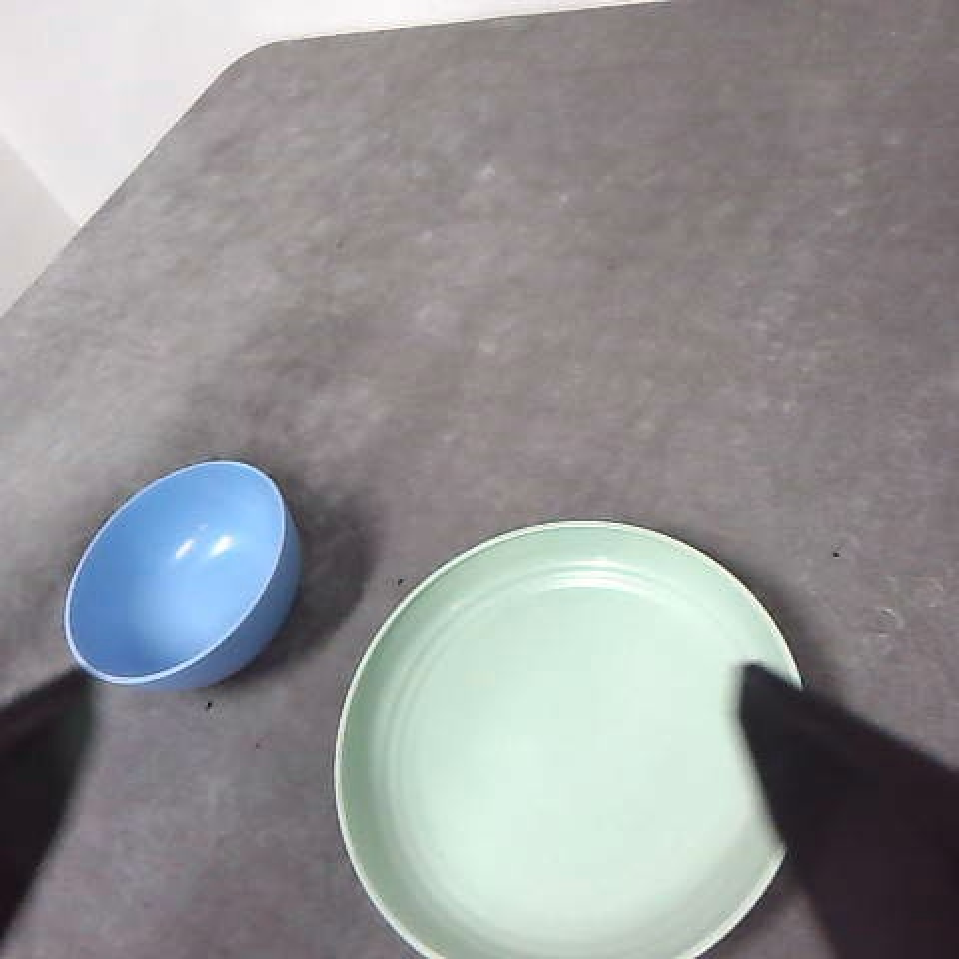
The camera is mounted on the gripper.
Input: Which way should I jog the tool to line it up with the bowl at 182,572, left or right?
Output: Left, I think.
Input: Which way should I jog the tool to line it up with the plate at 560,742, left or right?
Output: Right, I think.
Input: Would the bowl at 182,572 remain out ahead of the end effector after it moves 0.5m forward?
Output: No.
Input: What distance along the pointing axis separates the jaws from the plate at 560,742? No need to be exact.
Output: 0.22m along the approach axis.
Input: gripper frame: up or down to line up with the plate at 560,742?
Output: It's down in the gripper's frame.
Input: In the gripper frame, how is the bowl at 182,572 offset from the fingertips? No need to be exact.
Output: The gripper should go 0.14m to the left, 0.17m down and 0.37m forward.
